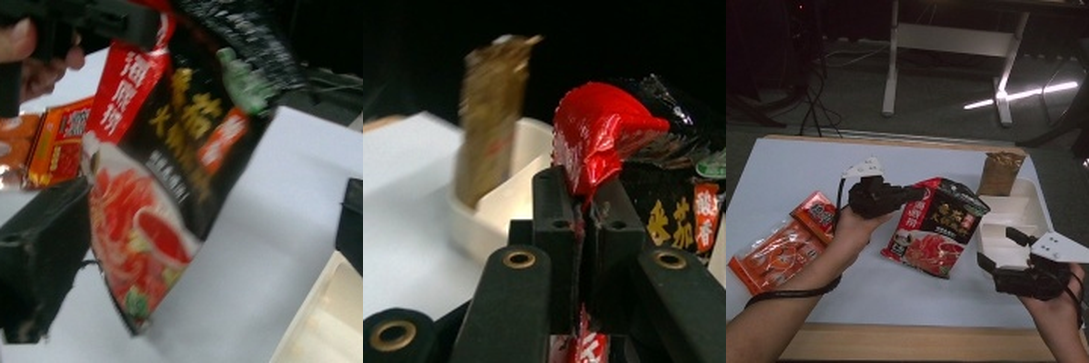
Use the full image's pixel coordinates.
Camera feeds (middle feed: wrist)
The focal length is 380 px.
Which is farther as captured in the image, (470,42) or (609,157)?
(470,42)

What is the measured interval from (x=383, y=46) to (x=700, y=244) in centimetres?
143.9

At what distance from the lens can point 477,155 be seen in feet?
0.99

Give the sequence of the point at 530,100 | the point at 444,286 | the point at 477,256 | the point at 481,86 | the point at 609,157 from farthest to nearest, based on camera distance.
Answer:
1. the point at 530,100
2. the point at 477,256
3. the point at 444,286
4. the point at 481,86
5. the point at 609,157

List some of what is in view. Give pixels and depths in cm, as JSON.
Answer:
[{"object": "packet", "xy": [598, 139], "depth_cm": 9.7}]

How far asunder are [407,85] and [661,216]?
1.49 meters

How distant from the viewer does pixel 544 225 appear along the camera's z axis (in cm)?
8.1

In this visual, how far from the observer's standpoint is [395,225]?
1.142 feet

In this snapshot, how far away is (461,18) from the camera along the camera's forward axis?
1.28 meters

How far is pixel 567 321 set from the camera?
0.269 feet

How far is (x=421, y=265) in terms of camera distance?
31.8 cm

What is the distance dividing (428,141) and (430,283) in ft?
0.79

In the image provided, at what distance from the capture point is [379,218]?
35.0cm

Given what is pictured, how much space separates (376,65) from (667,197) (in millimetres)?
1452

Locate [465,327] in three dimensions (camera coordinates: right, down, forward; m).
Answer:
(-0.012, 0.021, 0.055)

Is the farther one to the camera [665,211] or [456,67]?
[456,67]

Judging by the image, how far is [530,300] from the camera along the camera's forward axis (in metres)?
0.06

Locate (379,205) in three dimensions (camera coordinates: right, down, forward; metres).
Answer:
(-0.159, 0.024, 0.364)
